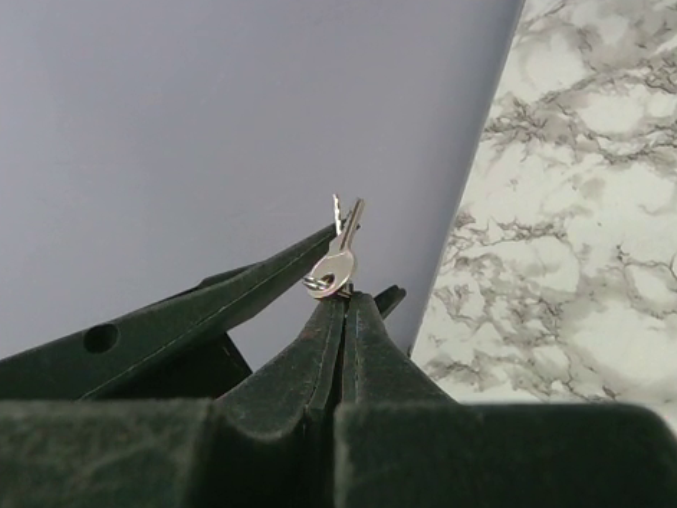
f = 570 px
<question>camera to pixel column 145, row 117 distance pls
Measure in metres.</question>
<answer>0.591 metres</answer>
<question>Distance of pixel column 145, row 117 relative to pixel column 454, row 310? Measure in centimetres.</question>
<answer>39.5 centimetres</answer>
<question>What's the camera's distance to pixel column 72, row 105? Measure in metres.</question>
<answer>0.564 metres</answer>
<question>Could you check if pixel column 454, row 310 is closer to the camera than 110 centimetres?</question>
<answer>yes</answer>
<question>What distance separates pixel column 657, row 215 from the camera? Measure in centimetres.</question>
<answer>44.5 centimetres</answer>
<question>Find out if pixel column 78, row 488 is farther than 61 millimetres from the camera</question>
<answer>no</answer>
